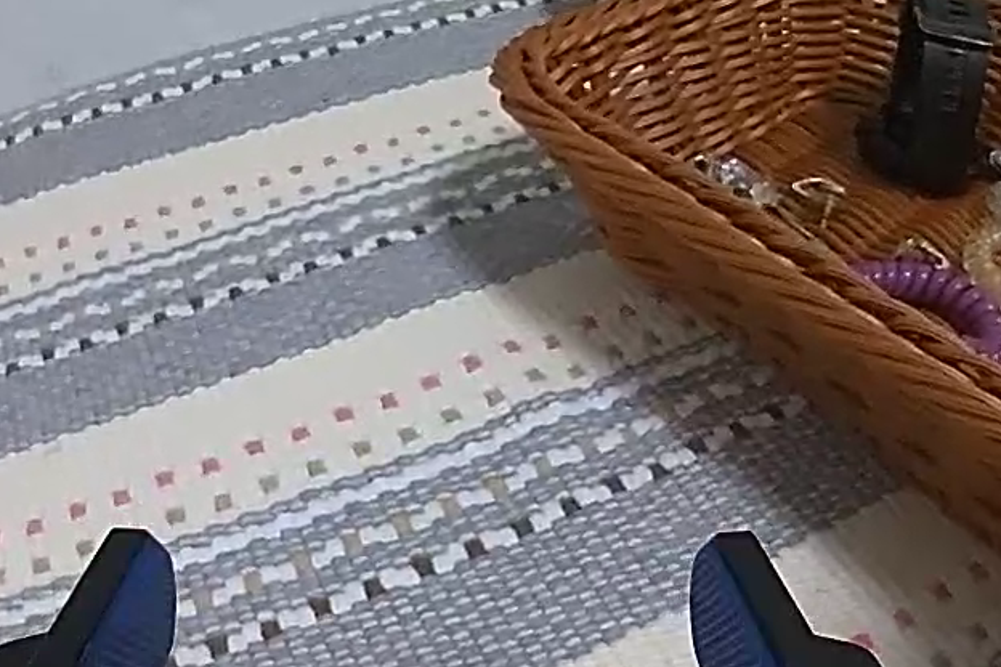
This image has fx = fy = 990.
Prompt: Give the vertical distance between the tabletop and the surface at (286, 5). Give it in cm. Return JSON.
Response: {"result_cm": 2.5}

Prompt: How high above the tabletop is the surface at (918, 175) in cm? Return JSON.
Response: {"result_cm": 2.7}

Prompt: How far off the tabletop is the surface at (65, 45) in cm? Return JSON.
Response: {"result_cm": 3.7}

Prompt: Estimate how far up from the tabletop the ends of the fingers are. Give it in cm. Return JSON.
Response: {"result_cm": 8.6}

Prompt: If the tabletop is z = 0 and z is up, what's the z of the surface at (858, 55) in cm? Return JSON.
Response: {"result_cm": 2.8}

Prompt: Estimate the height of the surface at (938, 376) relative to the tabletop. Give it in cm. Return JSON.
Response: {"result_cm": 6.3}

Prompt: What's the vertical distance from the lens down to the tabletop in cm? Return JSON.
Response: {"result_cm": 19.6}

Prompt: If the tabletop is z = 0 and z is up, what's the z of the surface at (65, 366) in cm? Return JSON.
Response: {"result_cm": 0.0}

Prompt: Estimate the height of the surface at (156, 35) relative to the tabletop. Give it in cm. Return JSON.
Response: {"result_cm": 2.9}

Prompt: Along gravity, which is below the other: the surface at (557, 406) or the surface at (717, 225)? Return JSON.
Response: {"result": "surface at (557, 406)"}

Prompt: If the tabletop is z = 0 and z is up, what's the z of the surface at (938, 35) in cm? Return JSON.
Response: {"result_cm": 7.4}

